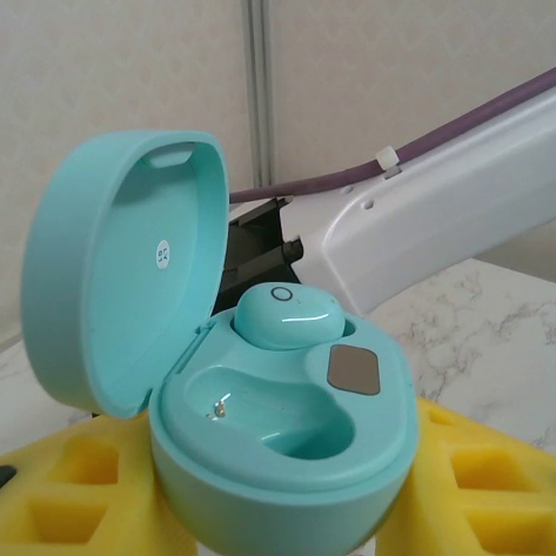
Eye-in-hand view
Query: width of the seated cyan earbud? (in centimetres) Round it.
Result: 2 centimeters.
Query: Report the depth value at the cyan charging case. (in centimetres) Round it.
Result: 6 centimeters.
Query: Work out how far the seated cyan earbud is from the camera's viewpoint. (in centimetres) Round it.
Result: 9 centimeters.
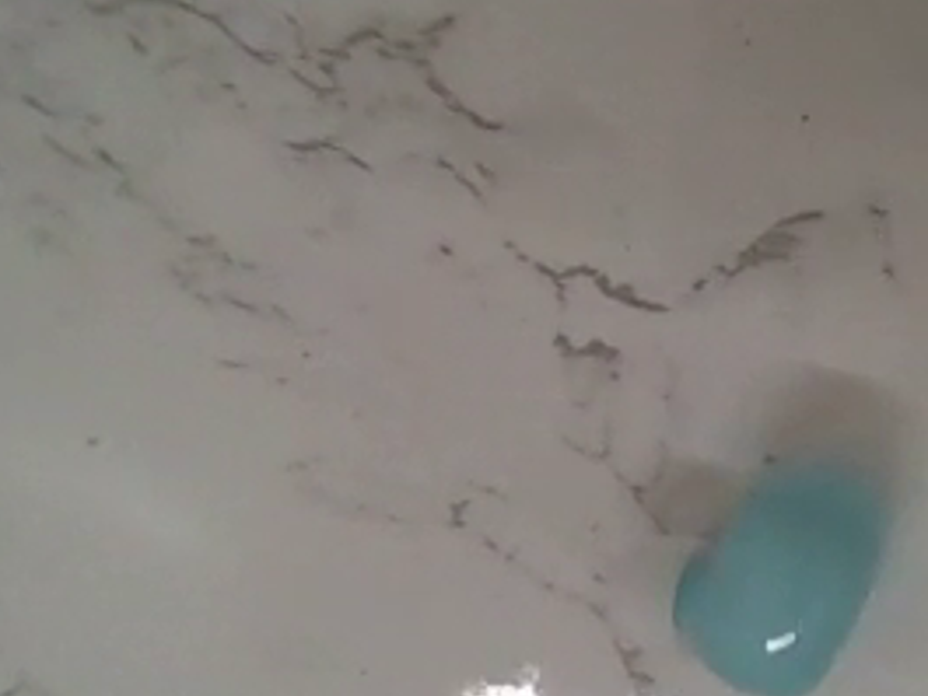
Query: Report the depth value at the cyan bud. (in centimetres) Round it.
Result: 12 centimeters.
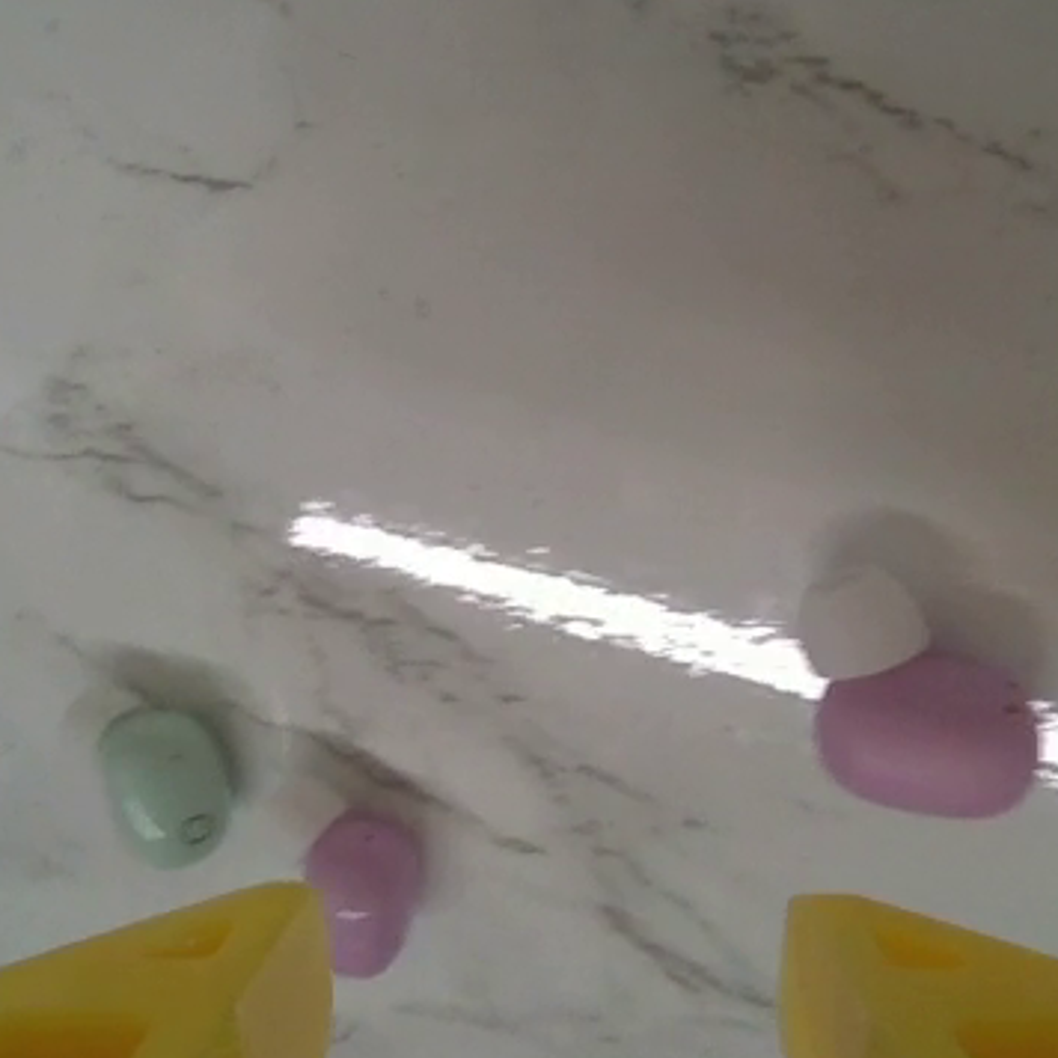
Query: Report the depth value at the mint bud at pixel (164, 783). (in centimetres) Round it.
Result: 15 centimeters.
